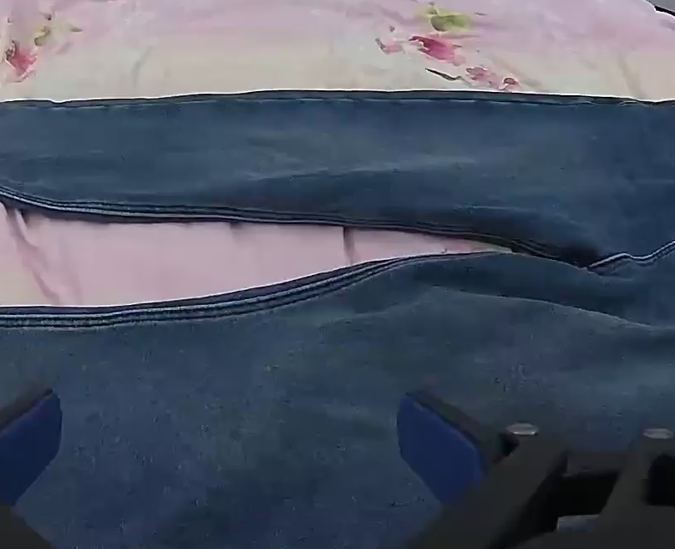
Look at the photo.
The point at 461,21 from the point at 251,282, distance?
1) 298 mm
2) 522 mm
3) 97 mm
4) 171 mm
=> 2)
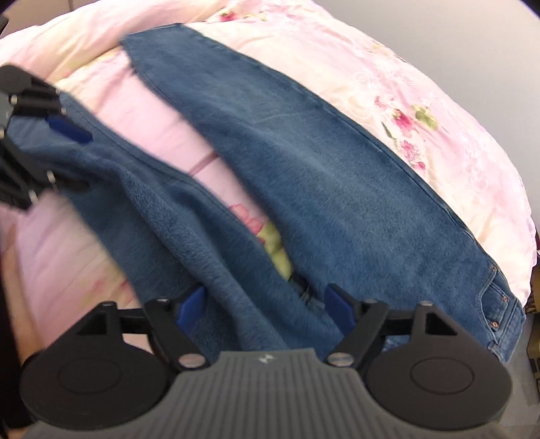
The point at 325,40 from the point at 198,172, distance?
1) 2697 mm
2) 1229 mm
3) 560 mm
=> 3)
